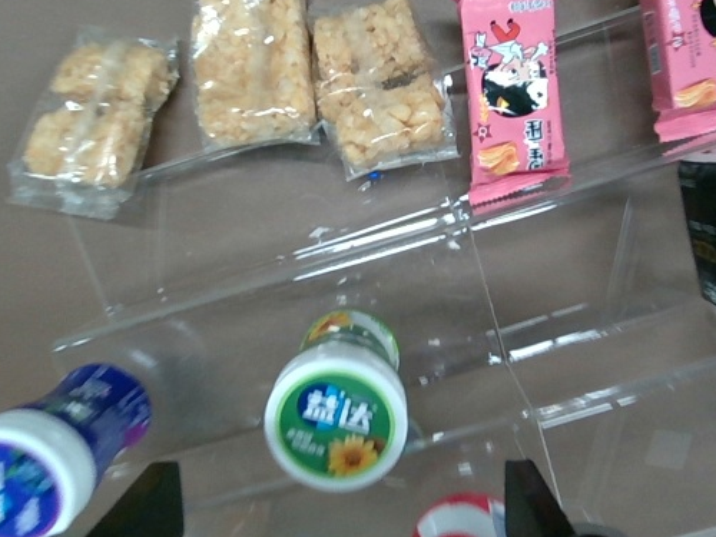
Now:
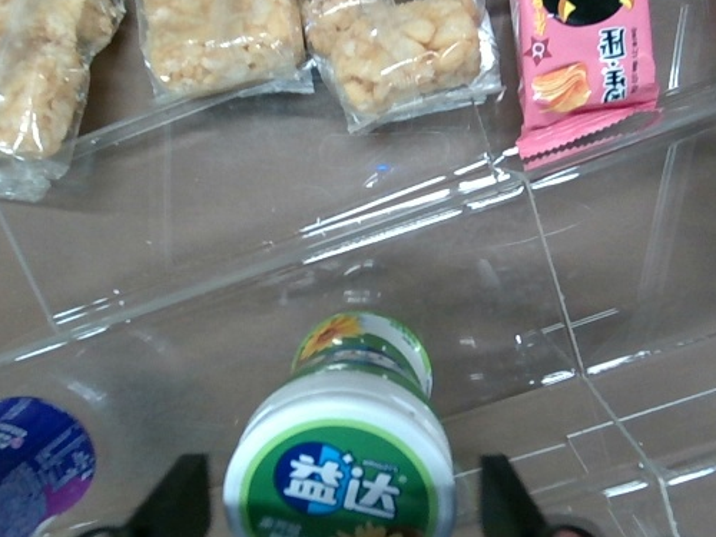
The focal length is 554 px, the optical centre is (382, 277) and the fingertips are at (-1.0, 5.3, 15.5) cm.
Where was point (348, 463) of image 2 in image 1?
[343, 396]
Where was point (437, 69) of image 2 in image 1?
[412, 140]
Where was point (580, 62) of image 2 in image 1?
[512, 141]
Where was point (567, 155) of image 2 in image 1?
[503, 205]
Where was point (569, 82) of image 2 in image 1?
[504, 154]
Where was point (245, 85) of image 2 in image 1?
[271, 140]
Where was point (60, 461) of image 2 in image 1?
[132, 409]
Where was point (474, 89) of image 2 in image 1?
[438, 154]
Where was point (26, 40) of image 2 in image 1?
[108, 100]
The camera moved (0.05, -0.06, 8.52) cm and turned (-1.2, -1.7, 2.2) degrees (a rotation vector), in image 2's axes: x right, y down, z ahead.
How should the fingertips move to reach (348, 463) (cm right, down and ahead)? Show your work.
Match in image 1: (343, 396)
Lens distortion: small
Without the rotation = (343, 396) rotated by (1.2, 1.7, -2.2) degrees = (364, 385)
Disparity in y = 385 − 463 = -78 px
Pixels from centre = 385 − 277 = 108 px
Depth = (focal length × move down − pixels from centre × move ahead) / disparity = (554 × (-0.06) − 108 × 8.52) / (-78) = (-33.24 − 920.16) / (-78) = -953.4 / (-78) = 12.2 cm
Right of the camera = (x − centre x) × depth / focal length = (348 − 382) × 12.2 / 554 = -0.7 cm
Down from the camera = (y − centre y) × depth / focal length = (463 − 277) × 12.2 / 554 = 4.1 cm
Offset = (right, down, depth) − fingertips = (-0.7, 4.1, 12.2) − (-1.0, 5.3, 15.5) = (0.3, -1.2, -3.3) cm
Is that point where the fingertips would close? maybe
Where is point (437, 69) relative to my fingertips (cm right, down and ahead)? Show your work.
Match in image 1: (412, 140)
Lens distortion: small
Without the rotation = (412, 140) rotated by (1.2, 1.7, -2.2) degrees = (423, 126)
Disparity in y = 126 − 69 = 57 px
Pixels from centre = 126 − 277 = -151 px
Depth = (focal length × move down − pixels from centre × move ahead) / disparity = (554 × (-0.06) − (-151) × 8.52) / 57 = (-33.24 − (-1286.52)) / 57 = 1253.28 / 57 = 22.0 cm
Right of the camera = (x − centre x) × depth / focal length = (437 − 382) × 22.0 / 554 = 2.2 cm
Down from the camera = (y − centre y) × depth / focal length = (69 − 277) × 22.0 / 554 = -8.3 cm
Offset = (right, down, depth) − fingertips = (2.2, -8.3, 22.0) − (-1.0, 5.3, 15.5) = (3.2, -13.6, 6.5) cm
Is that point where the fingertips would close? no
